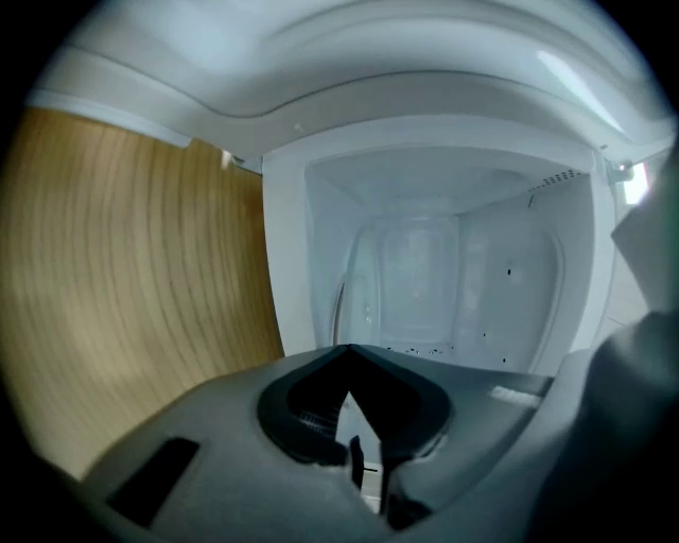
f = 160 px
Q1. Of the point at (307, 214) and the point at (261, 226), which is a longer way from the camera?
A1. The point at (261, 226)

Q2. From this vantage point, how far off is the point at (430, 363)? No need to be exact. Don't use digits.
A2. Seven centimetres

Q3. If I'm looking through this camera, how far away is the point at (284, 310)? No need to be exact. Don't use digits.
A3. Eight centimetres

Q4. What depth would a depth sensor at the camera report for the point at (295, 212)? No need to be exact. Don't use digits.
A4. Seven centimetres

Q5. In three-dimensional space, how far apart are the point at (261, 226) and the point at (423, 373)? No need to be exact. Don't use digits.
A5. Twelve centimetres

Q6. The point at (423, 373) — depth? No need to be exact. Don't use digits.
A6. Six centimetres

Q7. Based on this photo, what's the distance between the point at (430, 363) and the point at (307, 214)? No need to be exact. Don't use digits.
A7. Ten centimetres

